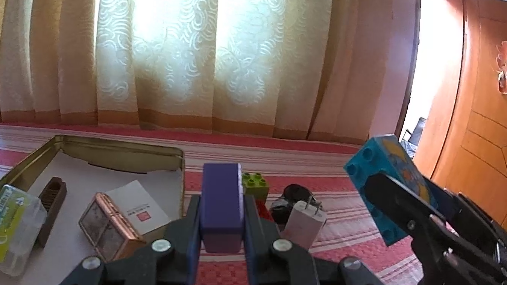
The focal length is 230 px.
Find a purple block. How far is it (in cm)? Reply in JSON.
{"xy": [222, 206], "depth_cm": 10.0}
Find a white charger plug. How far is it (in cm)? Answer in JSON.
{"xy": [305, 219], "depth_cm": 21.4}
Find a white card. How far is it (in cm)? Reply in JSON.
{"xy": [138, 206], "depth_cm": 20.4}
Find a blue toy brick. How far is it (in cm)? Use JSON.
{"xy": [370, 166], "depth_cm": 11.7}
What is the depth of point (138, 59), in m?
0.440
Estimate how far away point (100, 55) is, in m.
0.375
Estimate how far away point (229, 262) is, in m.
0.199
